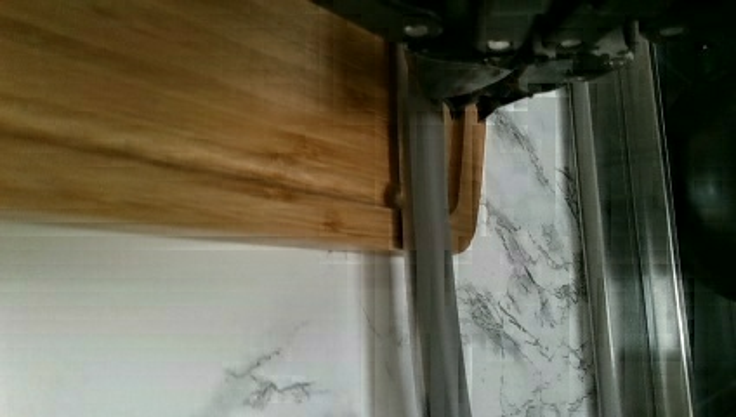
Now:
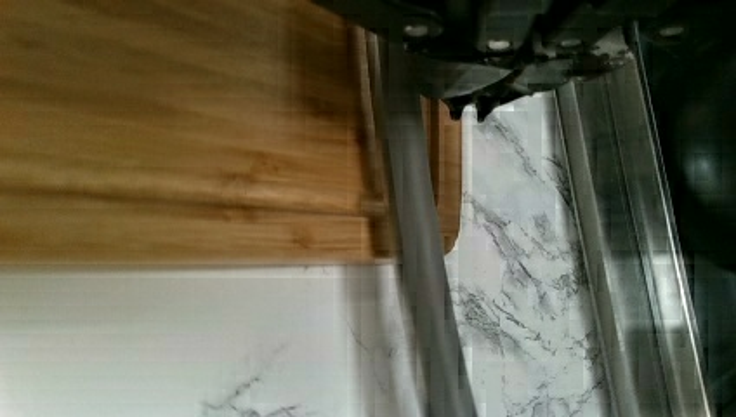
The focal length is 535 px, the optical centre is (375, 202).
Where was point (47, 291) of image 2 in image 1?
[94, 248]
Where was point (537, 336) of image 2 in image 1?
[536, 341]
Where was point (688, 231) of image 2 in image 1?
[688, 253]
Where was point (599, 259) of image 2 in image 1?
[599, 272]
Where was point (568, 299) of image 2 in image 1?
[567, 309]
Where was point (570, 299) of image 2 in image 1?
[569, 309]
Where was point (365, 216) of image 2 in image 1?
[391, 207]
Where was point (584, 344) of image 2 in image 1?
[578, 354]
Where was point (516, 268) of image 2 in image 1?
[522, 273]
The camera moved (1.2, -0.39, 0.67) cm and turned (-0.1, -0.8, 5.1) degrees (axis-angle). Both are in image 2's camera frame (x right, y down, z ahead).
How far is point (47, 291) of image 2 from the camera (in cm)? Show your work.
Same point in image 1: (94, 248)
Lens distortion: small
Corrected for the turn = (94, 248) rotated by (0.1, 0.8, -5.1) degrees = (109, 271)
Disparity in x = 109 - 47 = 62 px
Pixels from centre = 109 - 375 = -266 px
Depth = (focal length * move right - pixels from centre * move ahead) / disparity = (535 * 1.2 - (-266) * 0.67) / 62 = (642 - (-178.22)) / 62 = 820.22 / 62 = 13.2 cm
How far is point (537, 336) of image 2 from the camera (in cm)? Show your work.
Same point in image 1: (536, 341)
Lens distortion: small
Corrected for the turn = (536, 341) rotated by (0.1, 0.8, -5.1) degrees = (556, 325)
Disparity in x = 556 - 537 = 19 px
Pixels from centre = 556 - 375 = 181 px
Depth = (focal length * move right - pixels from centre * move ahead) / disparity = (535 * 1.2 - 181 * 0.67) / 19 = (642 - 121.27) / 19 = 520.73 / 19 = 27.4 cm
